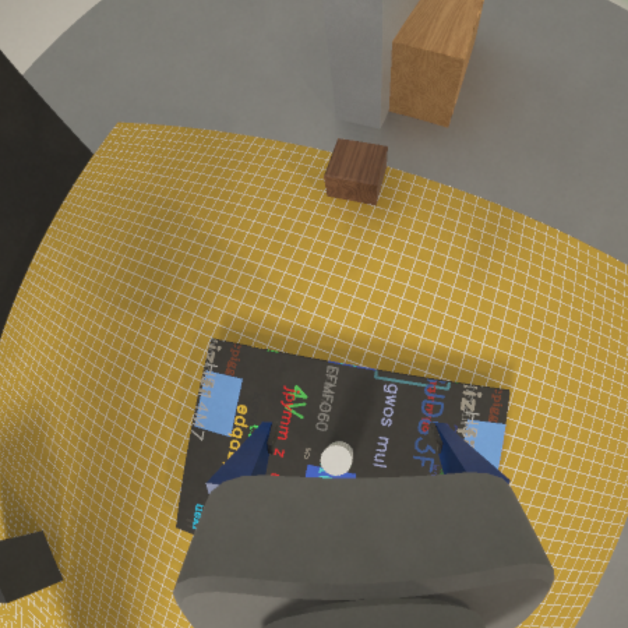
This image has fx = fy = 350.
<question>Now find how far the book located at (327,416) is from the cap located at (337,458). Give it in inches.</question>
<answer>1.3 inches</answer>
<question>Need the farther of the book located at (327,416) and the cap located at (337,458) from the camera.
(a) the cap
(b) the book</question>
<answer>(b) the book</answer>
<question>Could you estimate how far the block located at (356,170) is from the camera?
(a) 4.0 inches
(b) 8.6 inches
(c) 18.8 inches
(d) 1.8 inches</question>
<answer>(b) 8.6 inches</answer>
<question>What's the 3D distance the block located at (356,170) to the point at (110,179)?
(a) 1.2 inches
(b) 9.4 inches
(c) 2.4 inches
(d) 4.7 inches</question>
<answer>(b) 9.4 inches</answer>
<question>Can you tell me whether the point at (226,254) or the point at (620,243) is closer to the camera?
(a) the point at (620,243)
(b) the point at (226,254)</question>
<answer>(b) the point at (226,254)</answer>
<question>does the point at (597,81) sit further than 37 inches away from the lens
(a) No
(b) Yes</question>
<answer>(b) Yes</answer>
<question>Say the depth of the point at (244,50).
(a) 31.1 inches
(b) 64.6 inches
(c) 15.0 inches
(d) 7.2 inches</question>
<answer>(b) 64.6 inches</answer>
<question>I wonder if the point at (110,179) is further away from the camera than the point at (443,229).
(a) Yes
(b) No</question>
<answer>(a) Yes</answer>
